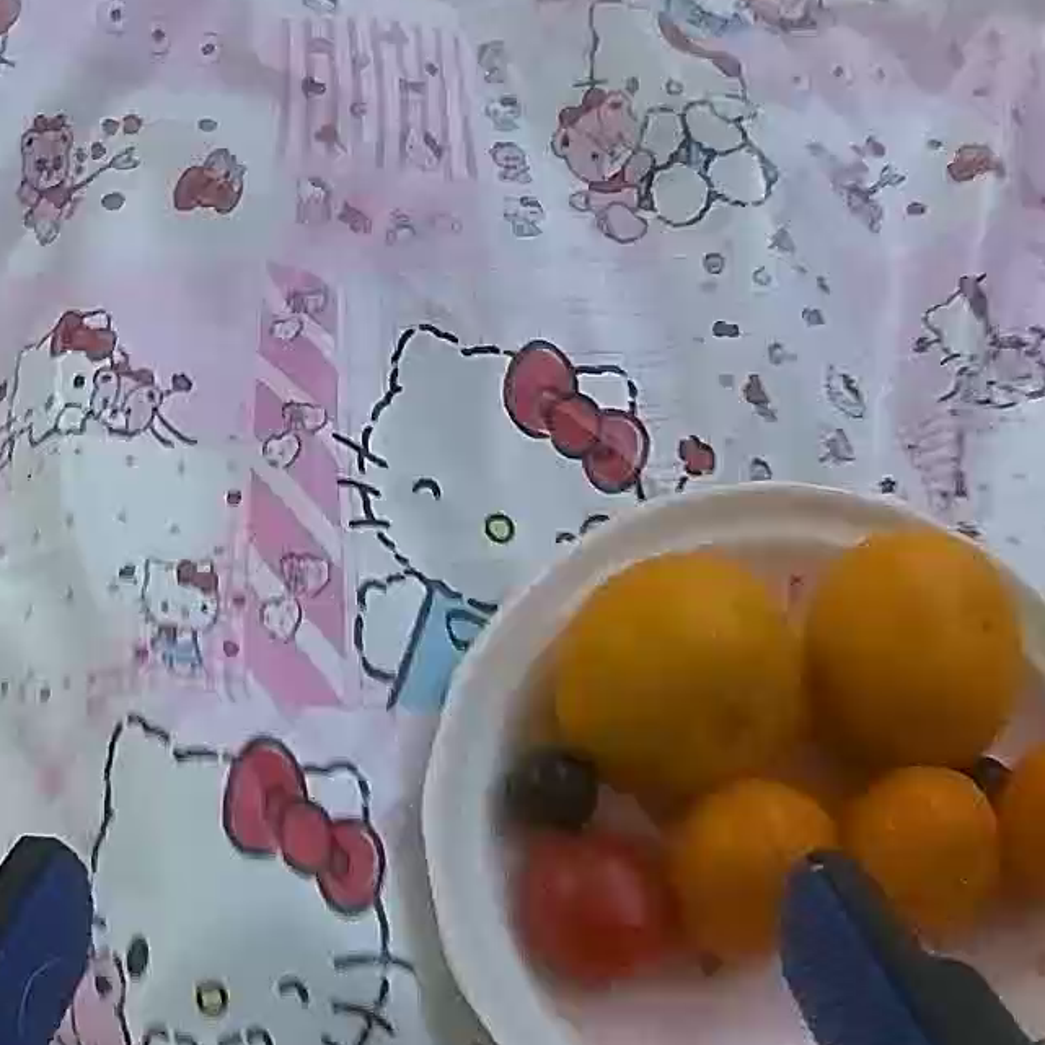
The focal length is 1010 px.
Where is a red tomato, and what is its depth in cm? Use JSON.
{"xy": [592, 899], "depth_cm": 21.8}
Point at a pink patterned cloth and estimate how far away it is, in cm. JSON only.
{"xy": [403, 185], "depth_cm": 36.1}
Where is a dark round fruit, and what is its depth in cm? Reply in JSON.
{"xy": [548, 789], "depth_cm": 23.2}
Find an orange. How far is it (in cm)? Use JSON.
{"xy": [910, 620], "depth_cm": 22.6}
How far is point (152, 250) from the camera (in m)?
0.329
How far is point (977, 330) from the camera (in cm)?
31.7
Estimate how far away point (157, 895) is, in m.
0.219
